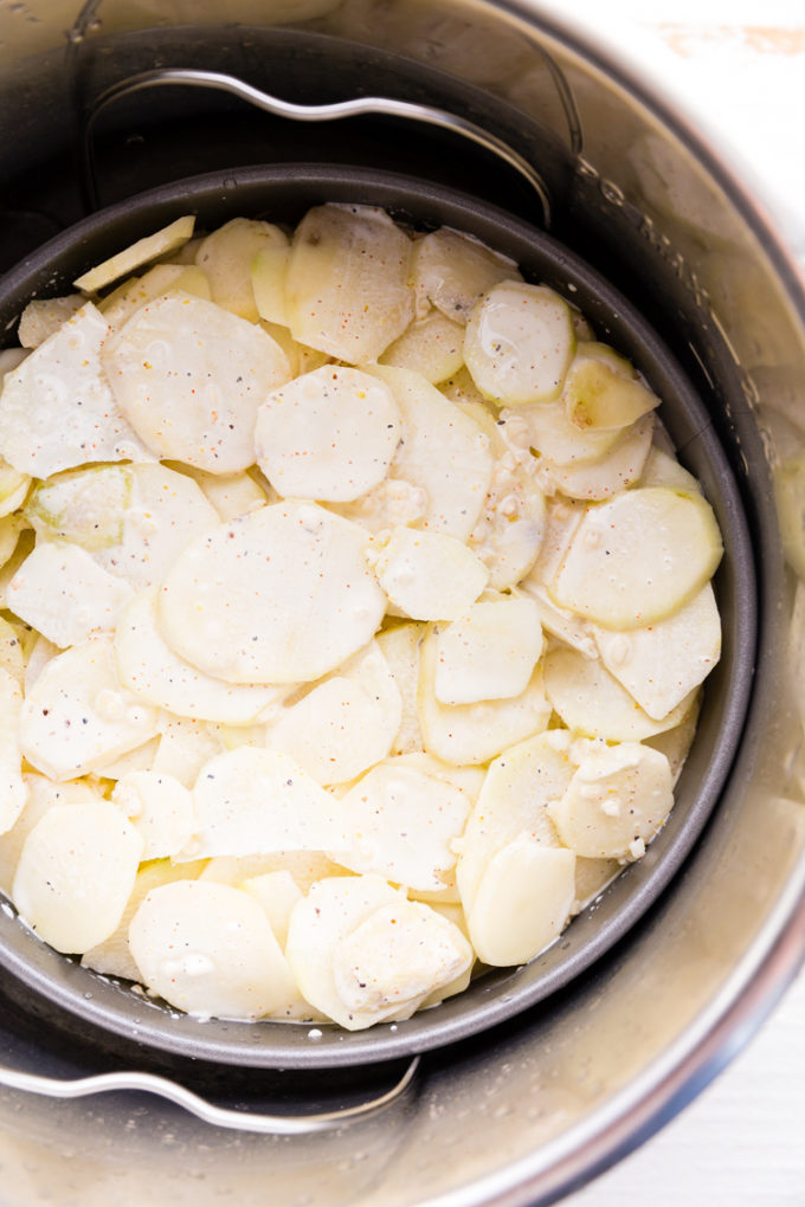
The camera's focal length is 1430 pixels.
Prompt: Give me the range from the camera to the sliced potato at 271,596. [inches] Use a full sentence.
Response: The camera is separated from the sliced potato at 271,596 by 13.3 inches.

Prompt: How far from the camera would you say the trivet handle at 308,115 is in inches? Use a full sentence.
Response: The camera is separated from the trivet handle at 308,115 by 12.5 inches.

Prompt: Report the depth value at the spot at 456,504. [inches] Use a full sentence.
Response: By my estimate, the spot at 456,504 is 13.4 inches from the camera.

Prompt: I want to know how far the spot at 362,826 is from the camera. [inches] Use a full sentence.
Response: From where the picture was taken, the spot at 362,826 is about 13.2 inches away.

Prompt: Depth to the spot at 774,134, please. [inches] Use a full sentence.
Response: The spot at 774,134 sits 13.6 inches from the camera.

